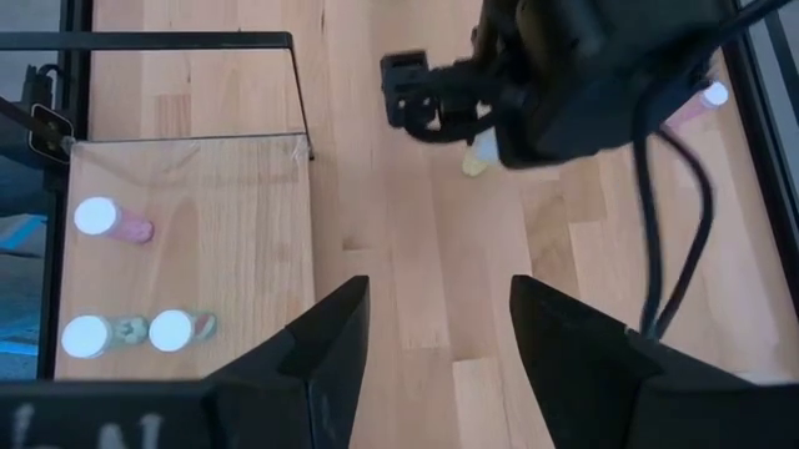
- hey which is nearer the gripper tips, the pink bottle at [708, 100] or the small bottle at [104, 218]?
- The small bottle.
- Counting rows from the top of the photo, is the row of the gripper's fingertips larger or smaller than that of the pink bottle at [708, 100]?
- Larger.
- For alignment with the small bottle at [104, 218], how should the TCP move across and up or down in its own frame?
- 21.2 cm to the left, 3.9 cm down.
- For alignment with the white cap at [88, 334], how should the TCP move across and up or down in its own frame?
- 21.1 cm to the left, 10.4 cm down.
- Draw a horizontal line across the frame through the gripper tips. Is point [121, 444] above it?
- No.
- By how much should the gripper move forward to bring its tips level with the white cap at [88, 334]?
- 12.1 cm.
